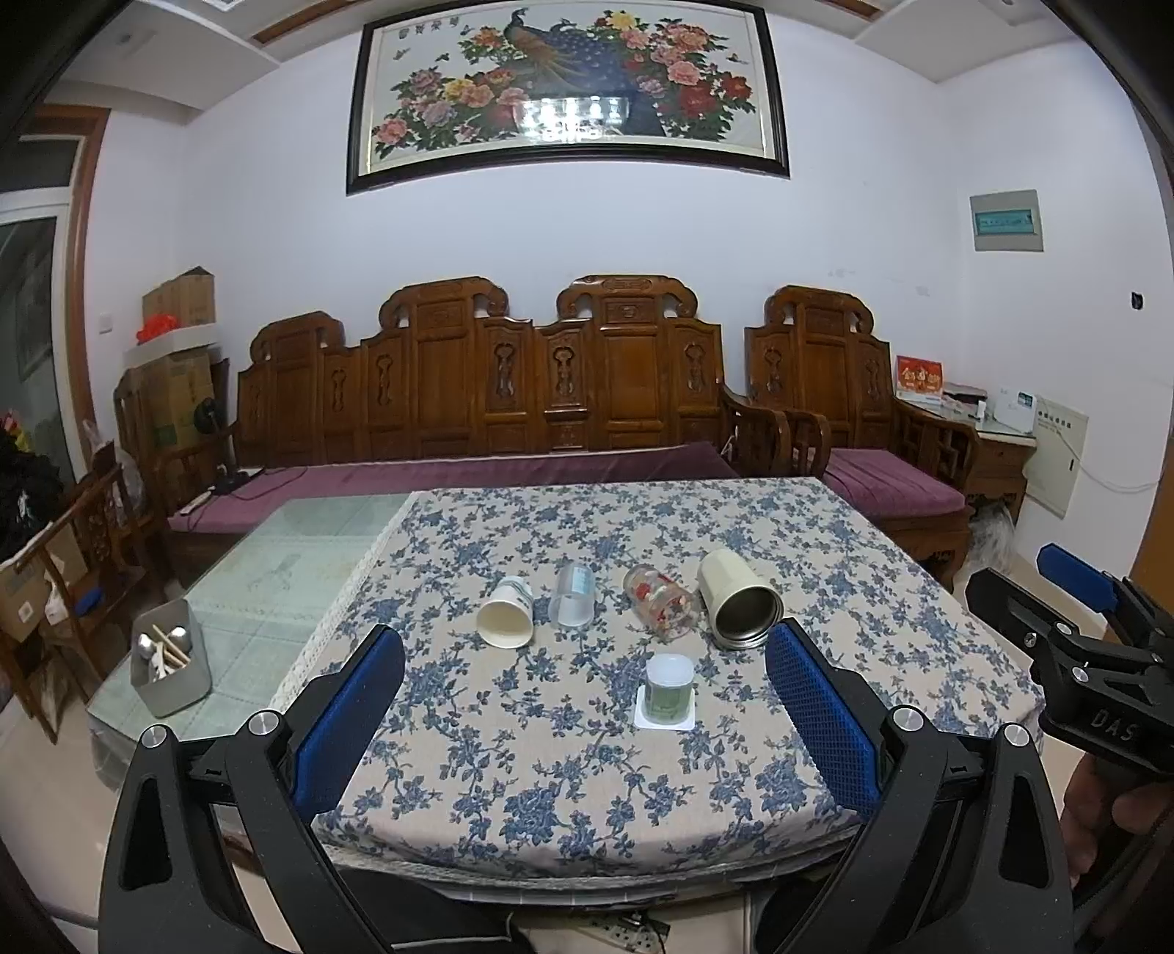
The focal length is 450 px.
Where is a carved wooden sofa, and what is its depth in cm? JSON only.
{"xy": [485, 390], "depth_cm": 163.0}
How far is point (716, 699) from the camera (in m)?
0.446
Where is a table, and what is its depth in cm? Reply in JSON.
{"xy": [558, 793], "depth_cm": 34.5}
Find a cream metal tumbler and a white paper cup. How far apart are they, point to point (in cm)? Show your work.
Cream metal tumbler: at (738, 599), depth ≈ 53.4 cm
White paper cup: at (505, 613), depth ≈ 52.7 cm
Difference in the image plane ≈ 28.9 cm
Depth difference = 53.4 - 52.7 = 0.7 cm
Straight-line distance = √(difference in the image plane² + depth difference²) = √(28.9² + 0.7²) = 28.9 cm
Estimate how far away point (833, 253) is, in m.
1.473
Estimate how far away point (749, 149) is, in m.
1.321
